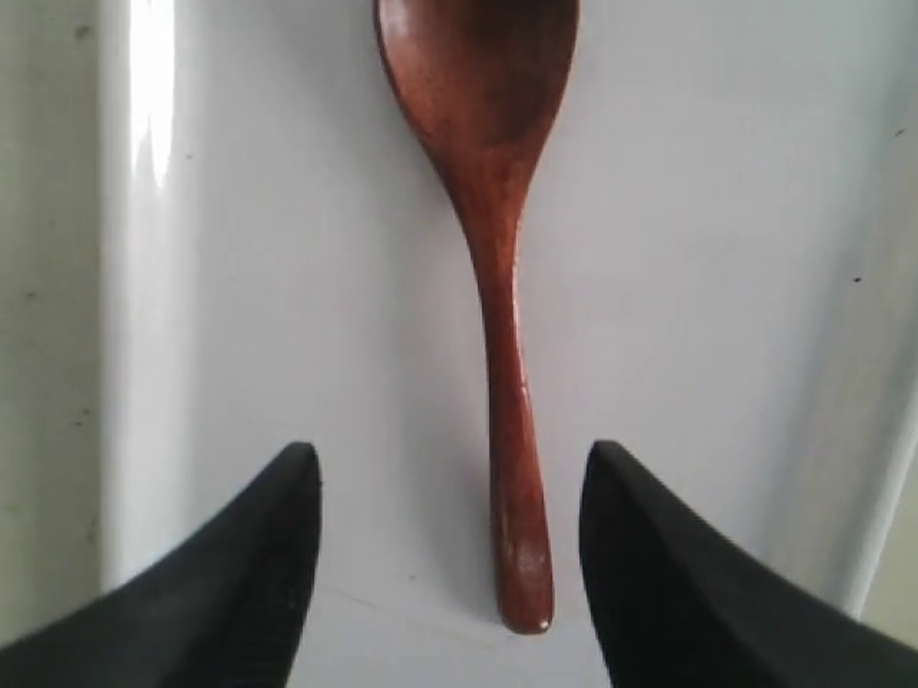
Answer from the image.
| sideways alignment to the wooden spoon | 0.5 cm to the right |
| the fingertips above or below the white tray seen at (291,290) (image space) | Below |
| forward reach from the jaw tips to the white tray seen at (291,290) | 6.1 cm |
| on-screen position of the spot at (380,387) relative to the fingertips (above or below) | Above |
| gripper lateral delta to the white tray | 3.9 cm to the left |
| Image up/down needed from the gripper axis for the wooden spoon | Up |
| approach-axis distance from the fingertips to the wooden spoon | 5.2 cm |
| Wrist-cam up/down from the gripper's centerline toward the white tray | Up |
